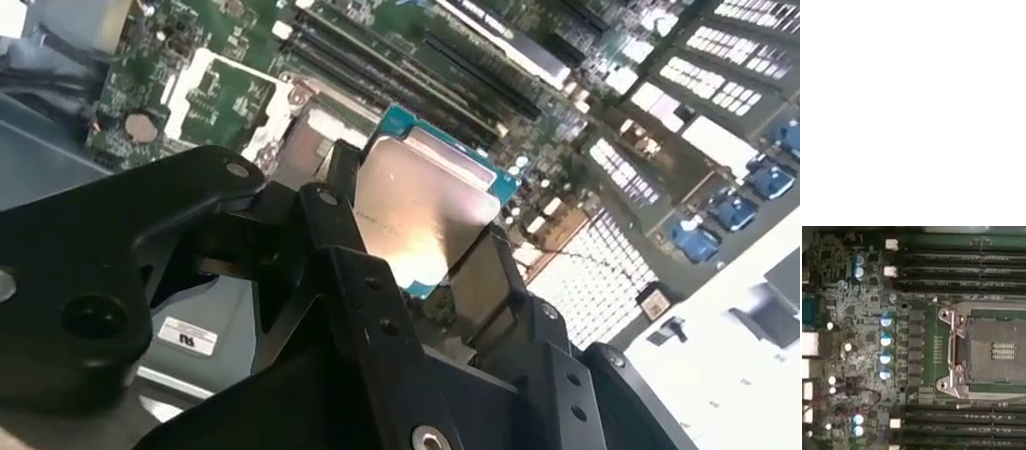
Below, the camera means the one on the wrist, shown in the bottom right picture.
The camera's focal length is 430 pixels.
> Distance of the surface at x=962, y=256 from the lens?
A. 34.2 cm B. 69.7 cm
A
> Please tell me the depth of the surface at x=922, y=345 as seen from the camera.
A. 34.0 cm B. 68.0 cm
A
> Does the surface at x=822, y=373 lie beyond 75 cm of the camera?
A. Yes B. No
B
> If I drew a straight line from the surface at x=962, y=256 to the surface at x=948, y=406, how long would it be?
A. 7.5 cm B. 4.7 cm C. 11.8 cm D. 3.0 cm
C
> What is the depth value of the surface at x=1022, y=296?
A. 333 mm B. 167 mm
A
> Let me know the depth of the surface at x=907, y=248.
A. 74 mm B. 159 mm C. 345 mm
C
